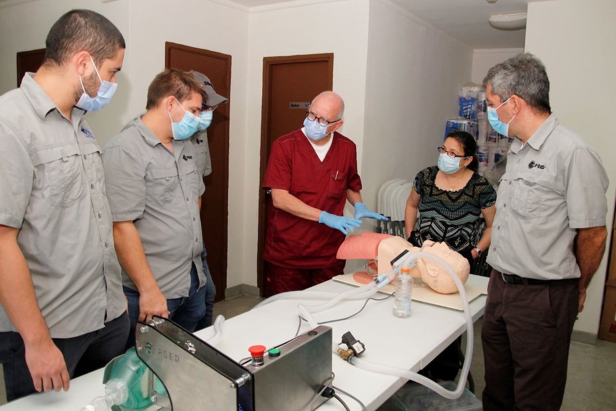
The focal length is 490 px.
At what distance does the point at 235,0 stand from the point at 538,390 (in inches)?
132

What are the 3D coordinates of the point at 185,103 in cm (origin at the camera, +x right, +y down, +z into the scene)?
(-48, -40, 193)

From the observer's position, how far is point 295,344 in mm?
1164

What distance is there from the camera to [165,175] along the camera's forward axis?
186 centimetres

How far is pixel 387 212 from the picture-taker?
12.5 ft

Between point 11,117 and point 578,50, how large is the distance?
3553mm

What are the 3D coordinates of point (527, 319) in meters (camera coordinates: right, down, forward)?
(0.81, 0.42, 1.80)

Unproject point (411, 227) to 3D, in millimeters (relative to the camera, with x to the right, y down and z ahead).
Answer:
(623, 133, 2934)

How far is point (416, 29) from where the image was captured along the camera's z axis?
4273 millimetres

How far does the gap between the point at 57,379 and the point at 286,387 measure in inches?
22.6

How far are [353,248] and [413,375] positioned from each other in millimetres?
893

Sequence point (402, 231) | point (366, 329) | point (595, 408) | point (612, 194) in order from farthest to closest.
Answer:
point (402, 231)
point (612, 194)
point (595, 408)
point (366, 329)

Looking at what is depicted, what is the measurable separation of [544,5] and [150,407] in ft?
12.1

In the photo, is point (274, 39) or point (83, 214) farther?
point (274, 39)

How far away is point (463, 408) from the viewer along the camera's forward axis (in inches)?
71.9

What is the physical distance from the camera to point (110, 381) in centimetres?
118

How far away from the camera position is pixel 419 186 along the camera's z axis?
2770 millimetres

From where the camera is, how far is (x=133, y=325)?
6.44ft

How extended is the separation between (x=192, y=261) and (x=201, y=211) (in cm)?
190

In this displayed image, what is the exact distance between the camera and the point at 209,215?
3.95 m

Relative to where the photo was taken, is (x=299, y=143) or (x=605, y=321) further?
(x=605, y=321)

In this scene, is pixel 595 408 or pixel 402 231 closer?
pixel 595 408

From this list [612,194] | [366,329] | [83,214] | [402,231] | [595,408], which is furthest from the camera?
[402,231]
